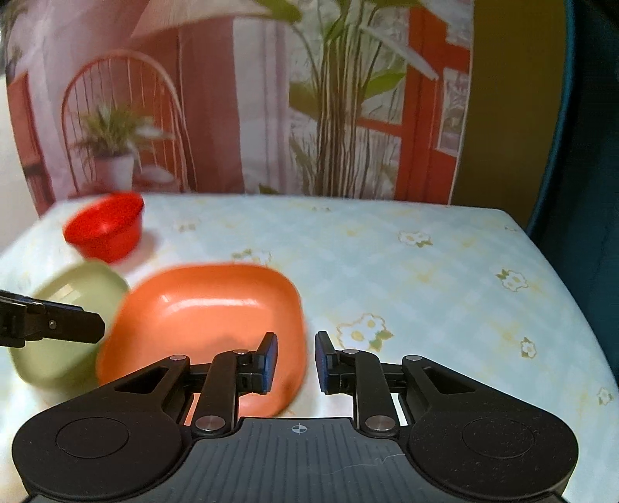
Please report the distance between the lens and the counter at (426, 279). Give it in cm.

28.5 cm

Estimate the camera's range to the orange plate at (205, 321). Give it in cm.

23.4 cm

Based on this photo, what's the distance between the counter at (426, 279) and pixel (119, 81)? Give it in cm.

67.5 cm

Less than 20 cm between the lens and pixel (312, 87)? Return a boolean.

false

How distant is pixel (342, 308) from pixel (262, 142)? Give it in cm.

37.3 cm

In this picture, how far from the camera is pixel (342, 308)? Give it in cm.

25.6 cm

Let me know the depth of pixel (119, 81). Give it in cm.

42.9 cm

